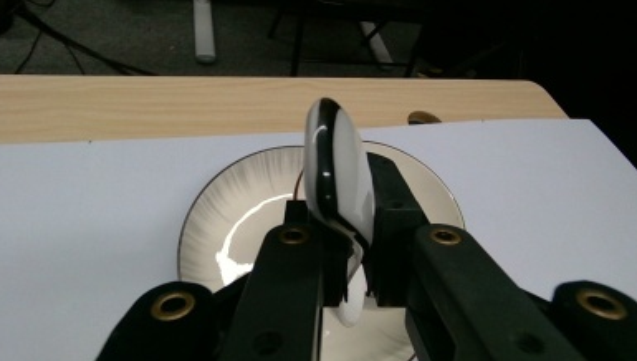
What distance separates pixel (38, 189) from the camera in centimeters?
26.2
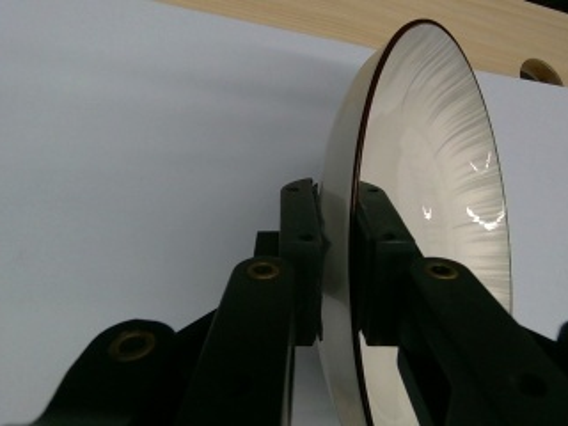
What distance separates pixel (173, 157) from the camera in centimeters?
18.9
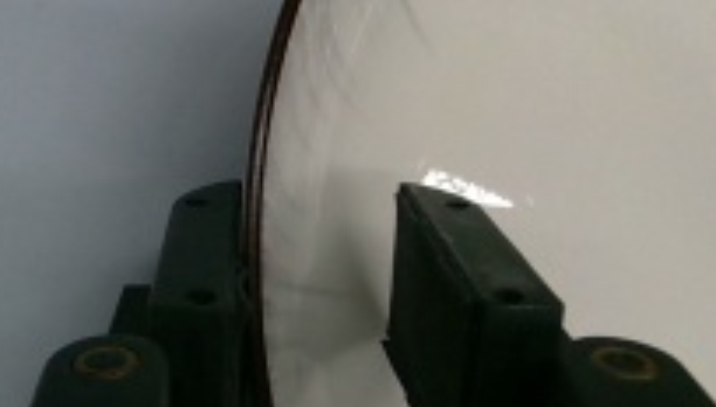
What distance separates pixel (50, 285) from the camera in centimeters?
9.7
